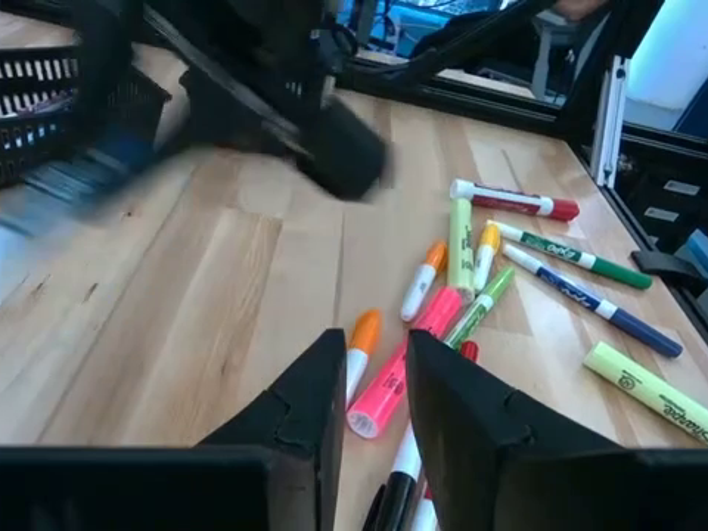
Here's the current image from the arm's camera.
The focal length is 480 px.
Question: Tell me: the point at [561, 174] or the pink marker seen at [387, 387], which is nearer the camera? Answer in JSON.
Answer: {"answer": "pink marker seen at [387, 387]"}

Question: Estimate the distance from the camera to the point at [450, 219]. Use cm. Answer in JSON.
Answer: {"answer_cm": 39.1}

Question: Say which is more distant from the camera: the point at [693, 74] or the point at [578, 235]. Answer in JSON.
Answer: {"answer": "point at [693, 74]"}

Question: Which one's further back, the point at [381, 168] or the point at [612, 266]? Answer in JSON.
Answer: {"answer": "point at [612, 266]"}

